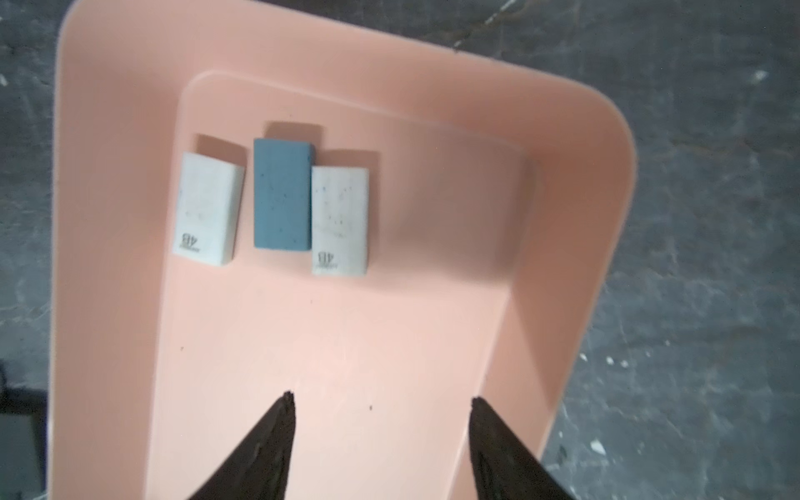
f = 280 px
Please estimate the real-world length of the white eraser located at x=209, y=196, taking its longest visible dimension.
1.7 inches
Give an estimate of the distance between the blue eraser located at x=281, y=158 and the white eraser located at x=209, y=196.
1.4 inches
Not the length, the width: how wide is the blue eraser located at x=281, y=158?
1.0 inches
